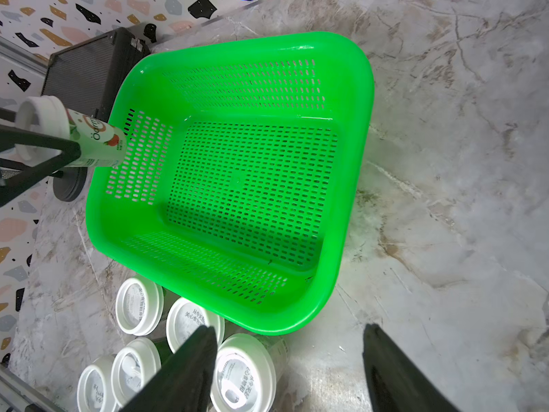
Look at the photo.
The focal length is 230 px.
Relative to the camera, the spot at pixel (87, 377) sits at a depth of 13 inches.
The distance from the camera to the spot at pixel (546, 29) is 8 inches.
Measured from the camera, the spot at pixel (242, 157) sits behind the spot at pixel (399, 96) by 3 inches.
Along the depth axis, the spot at pixel (130, 234) lies beyond the spot at pixel (413, 250) by 5 inches.
The depth of the spot at pixel (410, 269) is 9 inches.
